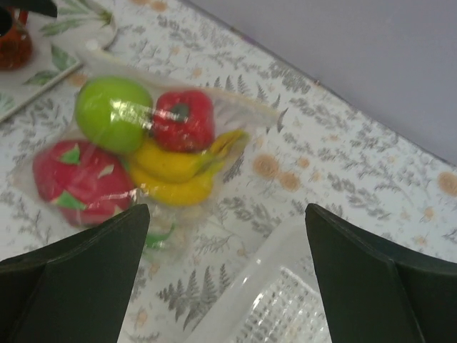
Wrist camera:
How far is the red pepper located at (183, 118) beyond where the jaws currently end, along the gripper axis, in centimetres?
Approximately 16 centimeters.

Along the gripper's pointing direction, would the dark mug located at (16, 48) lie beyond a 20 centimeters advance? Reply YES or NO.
YES.

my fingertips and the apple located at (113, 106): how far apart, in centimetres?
Approximately 18 centimeters.

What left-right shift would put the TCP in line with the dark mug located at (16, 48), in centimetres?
30 centimeters to the left.

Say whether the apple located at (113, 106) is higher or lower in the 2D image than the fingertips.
Higher.

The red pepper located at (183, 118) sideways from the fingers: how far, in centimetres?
5 centimeters to the left.

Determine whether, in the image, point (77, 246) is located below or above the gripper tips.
Below.

